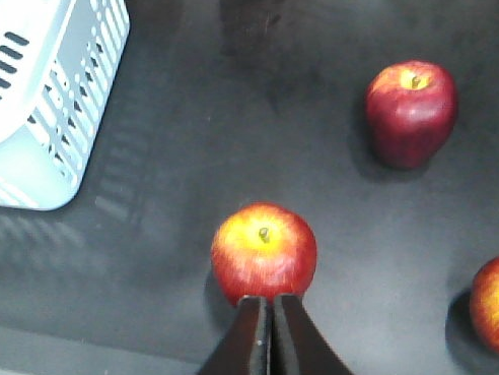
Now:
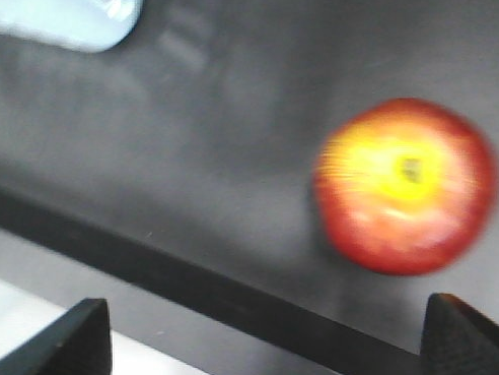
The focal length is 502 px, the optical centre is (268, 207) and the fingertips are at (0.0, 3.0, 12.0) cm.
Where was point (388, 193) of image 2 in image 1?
[252, 247]
